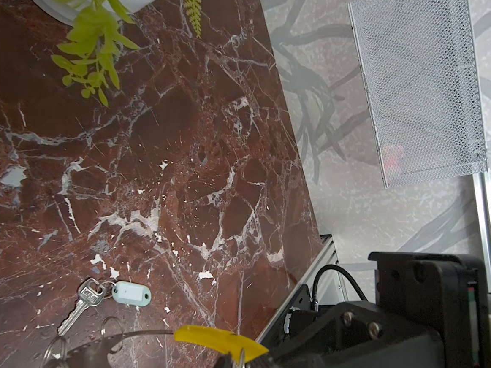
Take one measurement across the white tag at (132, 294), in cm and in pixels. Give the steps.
Actual size ~ 4.7 cm
Edge pixels: (112, 290), (151, 298)
Size in the image = sqrt((151 - 112)**2 + (298 - 290)**2) = 40 px
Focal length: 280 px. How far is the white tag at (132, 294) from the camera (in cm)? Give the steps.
Distance from the camera = focal length * actual size / size in the image = 280 * 4.7 / 40 = 32.9 cm
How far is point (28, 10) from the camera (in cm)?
27.3
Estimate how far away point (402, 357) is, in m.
0.111
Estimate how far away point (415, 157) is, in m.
0.621
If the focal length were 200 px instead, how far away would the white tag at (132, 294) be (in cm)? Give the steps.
Distance from the camera = focal length * actual size / size in the image = 200 * 4.7 / 40 = 23.5 cm
